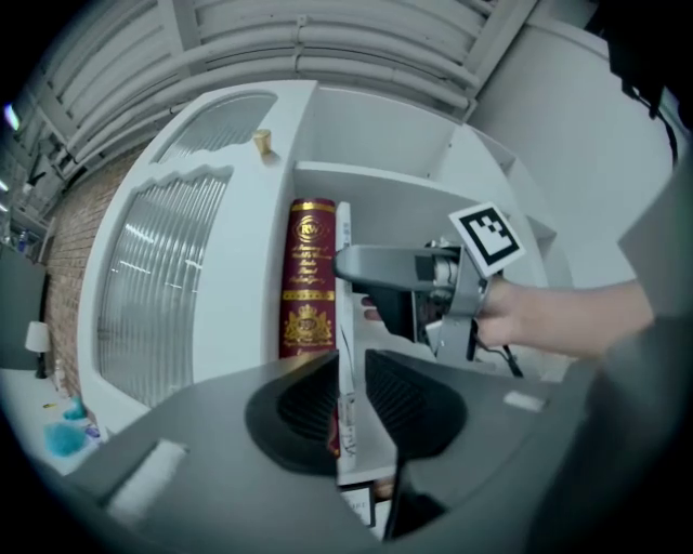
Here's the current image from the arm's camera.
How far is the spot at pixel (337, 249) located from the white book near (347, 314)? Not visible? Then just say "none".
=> I get 6.0 centimetres.
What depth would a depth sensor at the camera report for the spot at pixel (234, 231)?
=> 11.5 centimetres.
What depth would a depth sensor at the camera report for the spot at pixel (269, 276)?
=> Maybe 11.3 centimetres.
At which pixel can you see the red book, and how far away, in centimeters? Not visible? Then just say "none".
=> (310, 275), 13.3 centimetres
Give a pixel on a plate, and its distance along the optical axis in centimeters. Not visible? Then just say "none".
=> none
